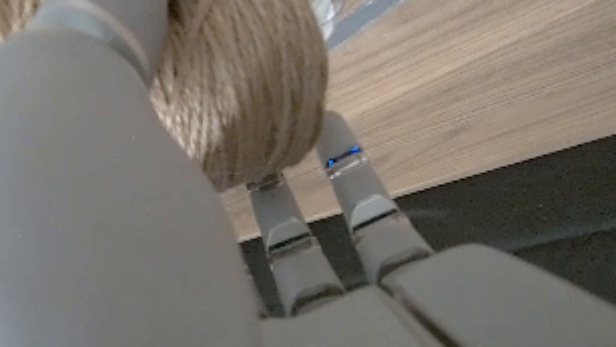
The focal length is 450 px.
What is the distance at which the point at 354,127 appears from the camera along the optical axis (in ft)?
1.572

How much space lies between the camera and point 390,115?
461 mm

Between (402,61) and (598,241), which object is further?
(598,241)

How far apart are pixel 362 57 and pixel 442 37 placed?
56mm

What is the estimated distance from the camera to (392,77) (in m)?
0.416

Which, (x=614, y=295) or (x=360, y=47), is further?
(x=614, y=295)

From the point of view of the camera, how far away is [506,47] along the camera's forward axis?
15.30 inches

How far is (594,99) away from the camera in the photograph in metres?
0.443

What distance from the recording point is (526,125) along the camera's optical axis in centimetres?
47.4

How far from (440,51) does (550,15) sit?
0.066 m

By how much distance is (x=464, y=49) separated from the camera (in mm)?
389

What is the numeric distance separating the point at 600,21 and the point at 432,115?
12.7 centimetres

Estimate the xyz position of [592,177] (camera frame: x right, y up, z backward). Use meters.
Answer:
(0.239, -0.007, -0.481)

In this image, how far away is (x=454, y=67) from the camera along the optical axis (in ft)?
1.334

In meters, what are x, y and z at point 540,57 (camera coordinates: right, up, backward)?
(0.162, 0.076, -0.399)

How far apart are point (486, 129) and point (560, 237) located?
0.110 m

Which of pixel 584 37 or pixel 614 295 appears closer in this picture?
pixel 584 37
